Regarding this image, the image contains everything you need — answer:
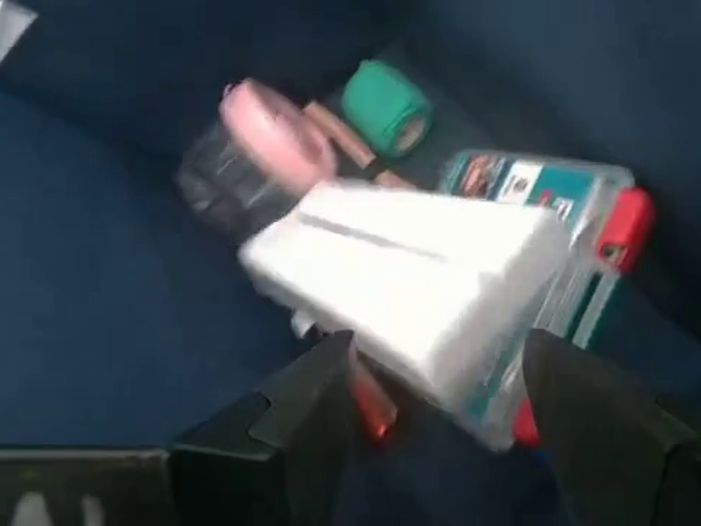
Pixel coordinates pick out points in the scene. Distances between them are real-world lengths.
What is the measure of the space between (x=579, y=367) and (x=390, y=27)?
0.288 metres

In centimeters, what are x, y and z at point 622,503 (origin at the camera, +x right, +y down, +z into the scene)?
(4.0, 3.5, 6.5)

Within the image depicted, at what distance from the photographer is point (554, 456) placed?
0.286 ft

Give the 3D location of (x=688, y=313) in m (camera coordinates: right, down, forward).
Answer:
(0.186, 0.028, 0.243)

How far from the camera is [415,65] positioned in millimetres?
340

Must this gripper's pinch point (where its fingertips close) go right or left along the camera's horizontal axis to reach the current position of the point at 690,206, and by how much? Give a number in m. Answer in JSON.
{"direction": "right", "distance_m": 0.139}

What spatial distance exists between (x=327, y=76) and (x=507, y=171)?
0.155 meters

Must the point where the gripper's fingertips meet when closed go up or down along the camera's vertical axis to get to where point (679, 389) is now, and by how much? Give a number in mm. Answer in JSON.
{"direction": "down", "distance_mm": 50}

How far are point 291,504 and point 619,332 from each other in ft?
0.846

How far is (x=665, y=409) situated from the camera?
0.208 feet

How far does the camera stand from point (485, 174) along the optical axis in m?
0.233

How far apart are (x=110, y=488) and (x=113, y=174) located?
0.237 m

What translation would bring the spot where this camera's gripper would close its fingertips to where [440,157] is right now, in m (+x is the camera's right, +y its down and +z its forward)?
(0.043, -0.094, 0.225)

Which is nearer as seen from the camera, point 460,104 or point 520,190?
point 520,190

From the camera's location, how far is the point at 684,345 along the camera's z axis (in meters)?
0.247

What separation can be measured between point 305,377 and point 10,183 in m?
0.174

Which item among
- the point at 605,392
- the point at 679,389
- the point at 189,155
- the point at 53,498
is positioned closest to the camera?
the point at 53,498

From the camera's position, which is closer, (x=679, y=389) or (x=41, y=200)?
(x=41, y=200)

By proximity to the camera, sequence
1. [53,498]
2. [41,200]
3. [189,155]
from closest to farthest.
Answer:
[53,498], [41,200], [189,155]

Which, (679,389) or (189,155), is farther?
(189,155)

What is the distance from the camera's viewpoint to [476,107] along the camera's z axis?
1.025ft

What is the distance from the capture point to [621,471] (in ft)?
0.213

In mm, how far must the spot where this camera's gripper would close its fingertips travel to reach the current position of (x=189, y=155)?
239

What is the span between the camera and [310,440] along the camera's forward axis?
0.070 meters

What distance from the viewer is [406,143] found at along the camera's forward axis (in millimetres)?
313

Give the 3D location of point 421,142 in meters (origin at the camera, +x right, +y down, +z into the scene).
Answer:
(0.052, -0.087, 0.340)

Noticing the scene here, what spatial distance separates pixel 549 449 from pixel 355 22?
0.288 m
